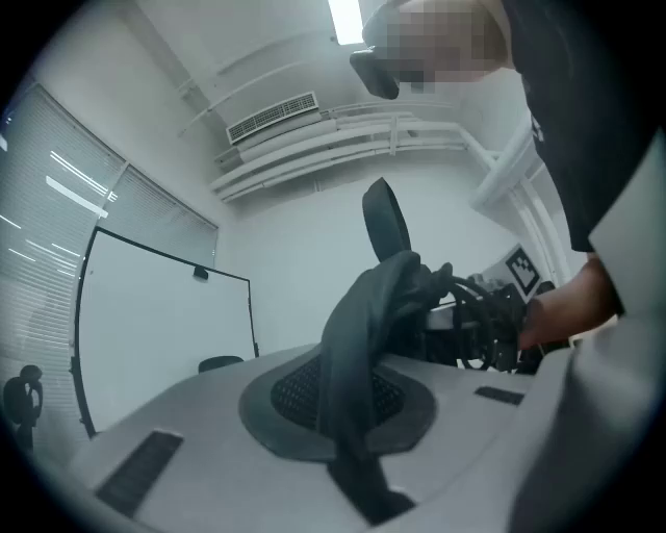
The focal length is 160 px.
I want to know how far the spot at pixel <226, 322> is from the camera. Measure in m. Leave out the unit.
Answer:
1.025
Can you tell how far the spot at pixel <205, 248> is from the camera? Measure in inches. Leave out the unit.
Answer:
51.6
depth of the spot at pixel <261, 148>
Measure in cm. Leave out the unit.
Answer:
124.2
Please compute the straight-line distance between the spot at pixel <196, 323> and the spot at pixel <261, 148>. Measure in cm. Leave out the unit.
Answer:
159.4
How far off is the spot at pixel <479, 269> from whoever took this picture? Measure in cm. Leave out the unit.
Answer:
117.0
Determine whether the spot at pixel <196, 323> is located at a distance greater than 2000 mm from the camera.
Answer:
no
